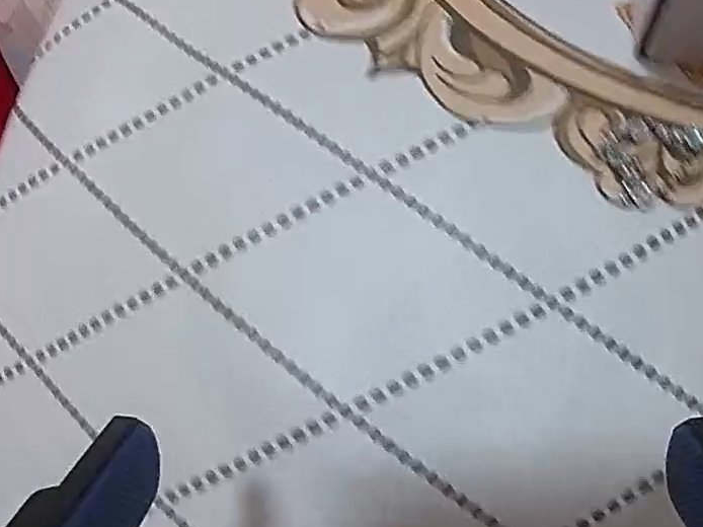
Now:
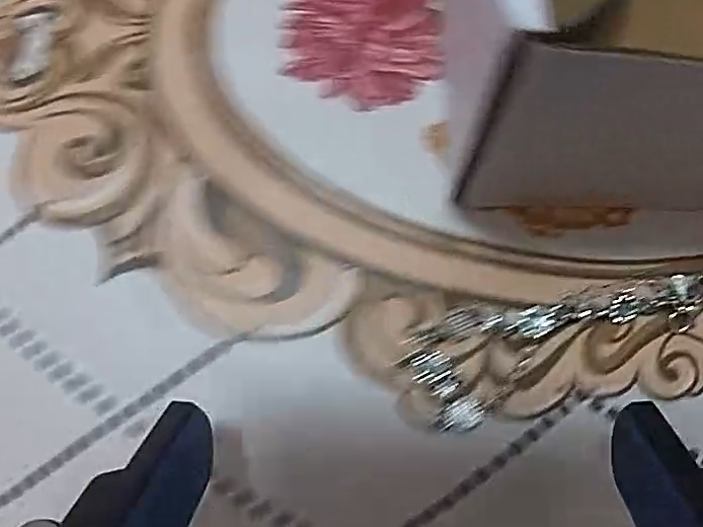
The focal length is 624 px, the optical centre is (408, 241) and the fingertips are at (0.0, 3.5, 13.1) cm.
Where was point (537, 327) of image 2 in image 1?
[695, 142]
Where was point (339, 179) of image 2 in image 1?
[554, 29]
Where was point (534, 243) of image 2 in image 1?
[693, 88]
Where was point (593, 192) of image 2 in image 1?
out of view
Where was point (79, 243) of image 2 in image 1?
[356, 50]
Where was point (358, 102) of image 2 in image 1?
out of view
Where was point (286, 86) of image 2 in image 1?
out of view
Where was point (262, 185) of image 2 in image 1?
[497, 27]
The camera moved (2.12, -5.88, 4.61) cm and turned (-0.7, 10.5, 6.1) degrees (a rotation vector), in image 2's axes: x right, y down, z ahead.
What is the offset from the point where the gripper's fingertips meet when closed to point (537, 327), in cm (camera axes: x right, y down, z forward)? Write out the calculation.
In image 1: (695, 142)
Lens distortion: noticeable, but triangulation still works here
Corrected for the turn = (695, 142) rotated by (0.7, -10.5, -6.1) degrees = (555, 118)
Disparity in y = 118 − 327 = -209 px
Pixels from centre = 118 − 241 = -123 px
Depth = (focal length × move down − pixels from centre × move ahead) / disparity = (624 × (-5.88) − (-123) × 4.61) / (-209) = (-3669.12 − (-567.03)) / (-209) = -3102.09 / (-209) = 14.8 cm
Right of the camera = (x − centre x) × depth / focal length = (537 − 408) × 14.8 / 624 = 3.1 cm
Down from the camera = (y − centre y) × depth / focal length = (327 − 241) × 14.8 / 624 = 2.0 cm
From the fingertips = (right, down, depth) − fingertips = (3.1, 2.0, 14.8) − (0.0, 3.5, 13.1) = (3.1, -1.5, 1.7) cm
Between the fingers? no
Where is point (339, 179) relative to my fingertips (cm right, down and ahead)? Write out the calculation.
In image 1: (554, 29)
Lens distortion: too large to triangulate
Depth ≈ 14.7 cm
Right of the camera = (x − centre x) × depth / focal length = (339 − 408) × 14.7 / 624 = -1.6 cm
Down from the camera = (y − centre y) × depth / focal length = (179 − 241) × 14.7 / 624 = -1.5 cm
From the fingertips = (right, down, depth) − fingertips = (-1.6, -1.5, 14.7) − (0.0, 3.5, 13.1) = (-1.6, -5.0, 1.6) cm
Between the fingers? no
